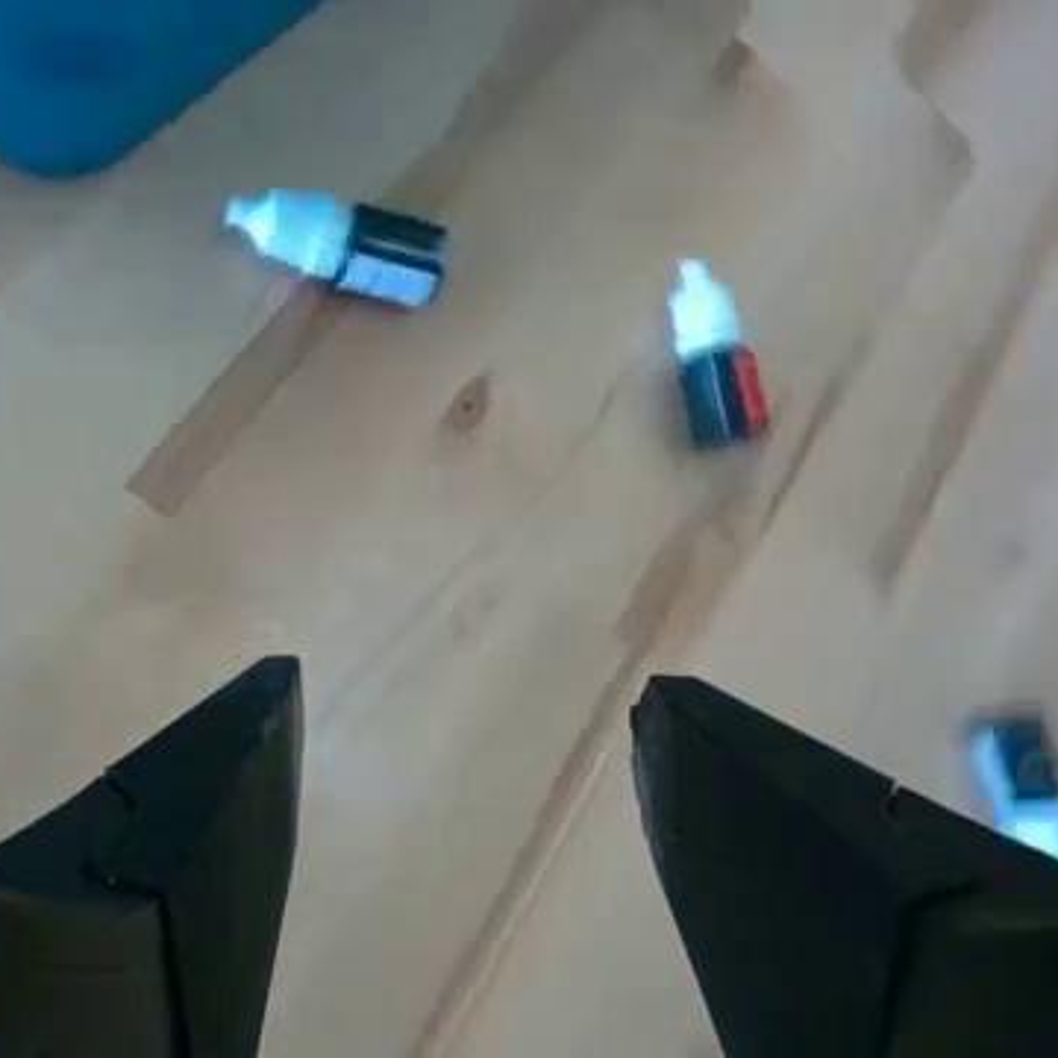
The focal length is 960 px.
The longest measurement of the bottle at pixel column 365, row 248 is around 4.9 cm.
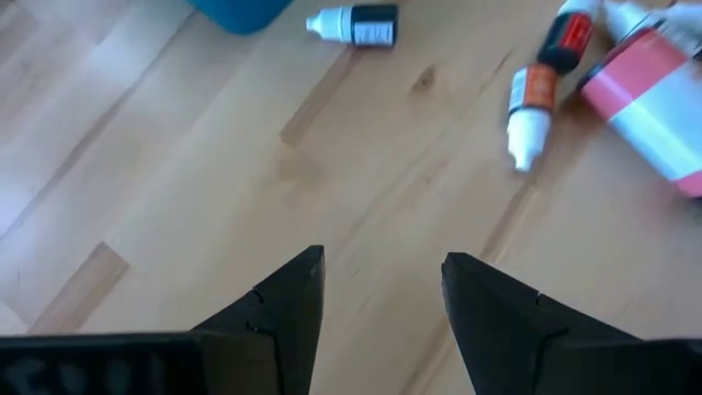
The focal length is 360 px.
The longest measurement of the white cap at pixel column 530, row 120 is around 2.7 cm.
